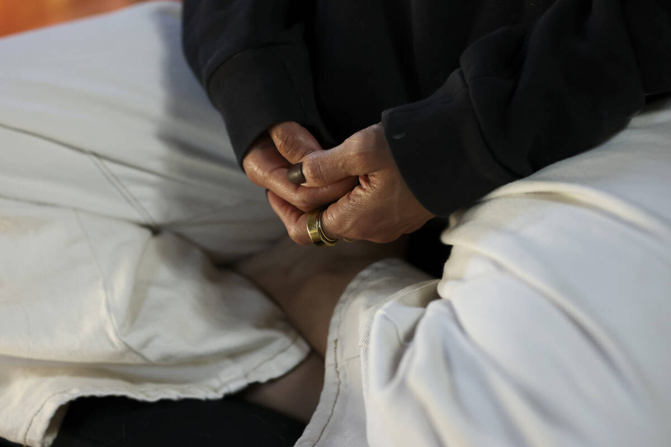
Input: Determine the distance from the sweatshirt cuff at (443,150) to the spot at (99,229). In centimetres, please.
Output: about 31.2 cm
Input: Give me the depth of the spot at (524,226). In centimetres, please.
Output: about 44.5 cm
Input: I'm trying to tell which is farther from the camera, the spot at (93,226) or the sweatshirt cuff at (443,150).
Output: the spot at (93,226)
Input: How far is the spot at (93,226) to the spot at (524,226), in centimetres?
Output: about 37.1 cm
